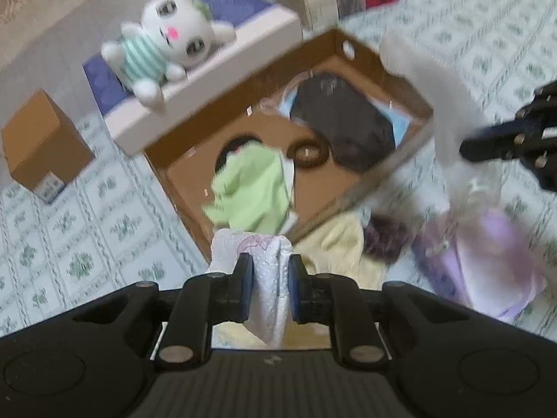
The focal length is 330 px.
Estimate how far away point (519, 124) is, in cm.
16.1
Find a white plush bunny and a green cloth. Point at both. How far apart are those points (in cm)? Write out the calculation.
White plush bunny: at (175, 36), depth ≈ 41.2 cm
Green cloth: at (252, 200), depth ≈ 36.9 cm
Offset across the image ≈ 25.2 cm
Depth offset = 41.2 - 36.9 = 4.3 cm
Straight-line distance = sqrt(offset across the image^2 + depth offset^2) = sqrt(25.2^2 + 4.3^2) = 25.6 cm
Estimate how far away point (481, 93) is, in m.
0.421
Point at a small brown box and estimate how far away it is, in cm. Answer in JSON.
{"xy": [46, 152], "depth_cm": 41.9}
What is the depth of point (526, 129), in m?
0.154
